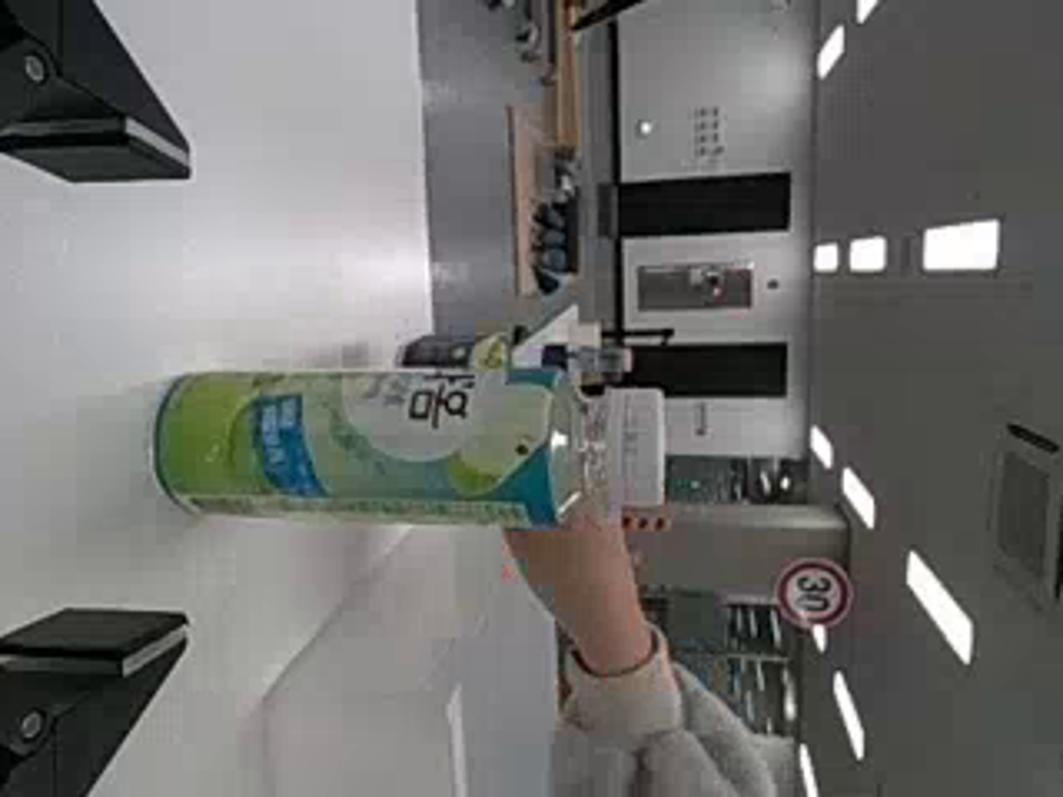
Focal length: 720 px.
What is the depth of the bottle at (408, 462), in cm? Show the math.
True size ≈ 5.5 cm
Edge pixels: (408, 373), (408, 523)
Size in pixels = 523 - 373 = 150 px
Distance = focal length * true size / size in pixels = 720 * 5.5 / 150 = 26.4 cm
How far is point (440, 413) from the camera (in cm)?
24.9
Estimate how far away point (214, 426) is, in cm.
26.9
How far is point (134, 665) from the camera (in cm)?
14.9
